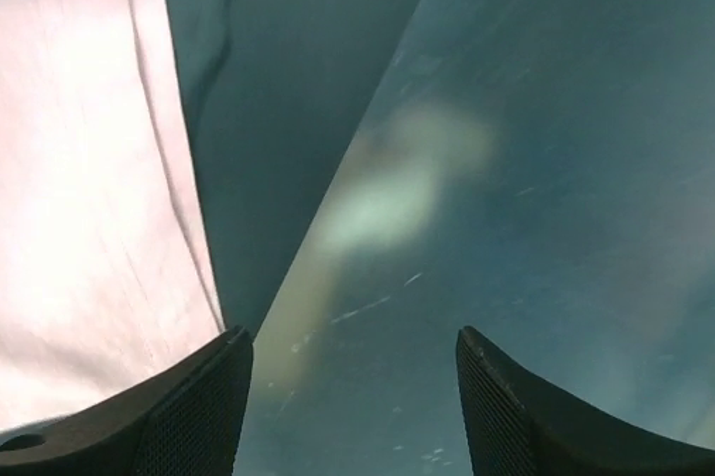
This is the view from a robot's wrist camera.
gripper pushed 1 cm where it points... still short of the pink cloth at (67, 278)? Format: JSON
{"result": true}
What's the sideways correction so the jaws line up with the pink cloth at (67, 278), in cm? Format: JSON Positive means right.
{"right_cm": -9.3}
